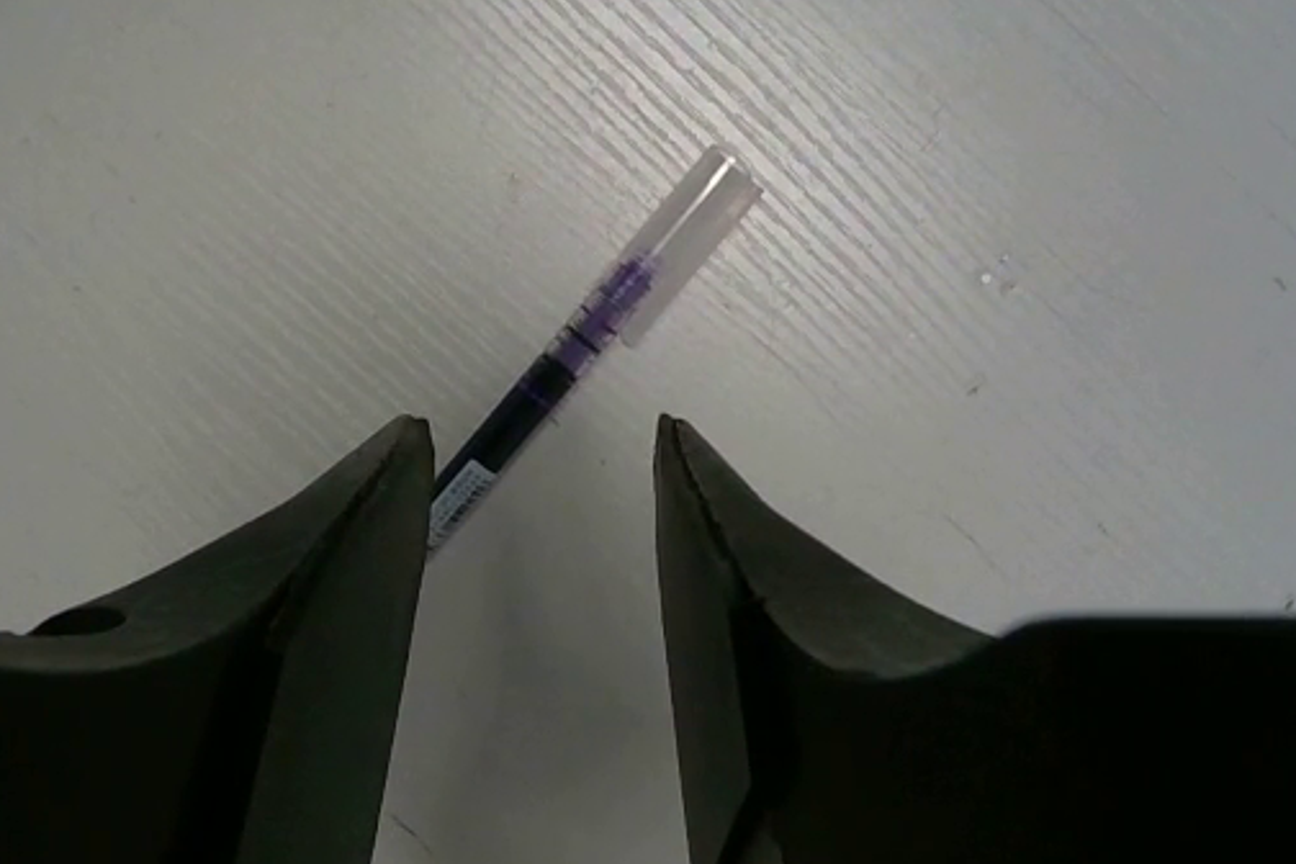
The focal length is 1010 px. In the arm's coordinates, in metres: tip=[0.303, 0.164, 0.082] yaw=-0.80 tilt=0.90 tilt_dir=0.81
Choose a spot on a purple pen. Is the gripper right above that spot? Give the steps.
Purple pen: pixel (718, 189)
Where the gripper would land: (568, 412)
Error right in the image: about 0.032 m
Error up in the image: about 0.049 m
Image right, in the arm's axes = (cos(yaw), sin(yaw)) = (cos(-0.80), sin(-0.80)) = (0.697, -0.717)
Image up, in the arm's axes = (-sin(yaw), cos(yaw)) = (0.717, 0.697)
Move = error right * image right + error up * image up = 0.032 * (0.697, -0.717) + 0.049 * (0.717, 0.697) = (0.057, 0.011) m
New position = tip + move = (0.303, 0.164) + (0.057, 0.011) = (0.360, 0.175) m
Distance to move = sqrt(0.057^2 + 0.011^2) = 0.058 m
Lined up (within 0.02 m)? 0.058 >= 0.02, so no
